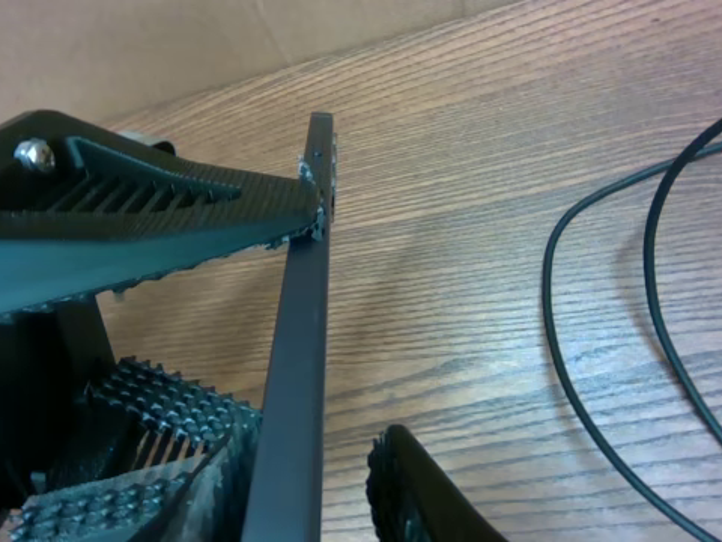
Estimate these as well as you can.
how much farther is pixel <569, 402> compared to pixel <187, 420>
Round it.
Roughly 4 inches.

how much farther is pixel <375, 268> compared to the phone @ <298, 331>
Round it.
Roughly 9 inches.

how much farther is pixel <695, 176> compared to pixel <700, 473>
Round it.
Roughly 2 inches.

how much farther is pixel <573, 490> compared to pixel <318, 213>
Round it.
Roughly 6 inches.

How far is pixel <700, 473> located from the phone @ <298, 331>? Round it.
Best guess: 9 inches.

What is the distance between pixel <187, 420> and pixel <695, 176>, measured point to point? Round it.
Close to 11 inches.

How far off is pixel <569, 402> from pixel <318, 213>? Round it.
I get 8 inches.

